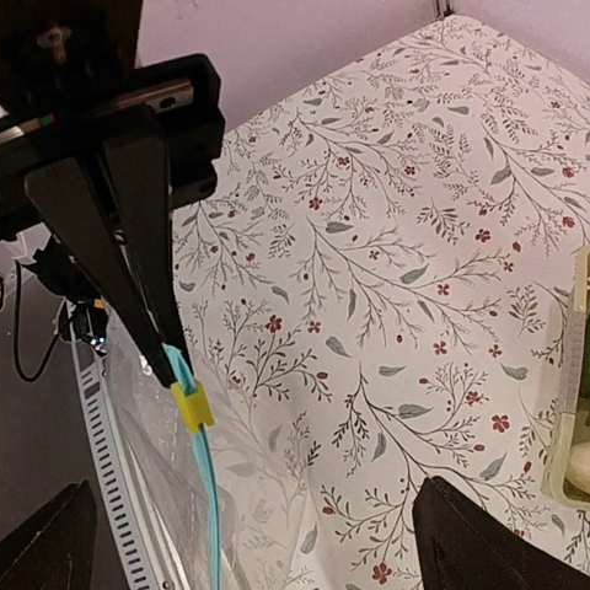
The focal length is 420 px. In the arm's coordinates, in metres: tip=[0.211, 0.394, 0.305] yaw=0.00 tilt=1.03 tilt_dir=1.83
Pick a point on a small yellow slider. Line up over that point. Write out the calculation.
Small yellow slider: at (188, 407)
Spot straight below the gripper: (385, 508)
Error right in the image ≈ -0.023 m
Error up in the image ≈ 0.030 m
Image right, in the arm's axes = (cos(yaw), sin(yaw)) = (cos(0.00), sin(0.00)) = (1.000, 0.000)
Image up, in the arm's axes = (-sin(yaw), cos(yaw)) = (0.000, 1.000)
Move = error right * image right + error up * image up = -0.023 * (1.000, 0.000) + 0.030 * (0.000, 1.000) = (-0.023, 0.030) m
Target = tip + move = (0.211, 0.394) + (-0.023, 0.030) = (0.188, 0.424) m
Length of the move = sqrt((-0.023)^2 + 0.030^2) = 0.038 m
Lined up already (within 0.02 m)? 0.038 >= 0.02, so no
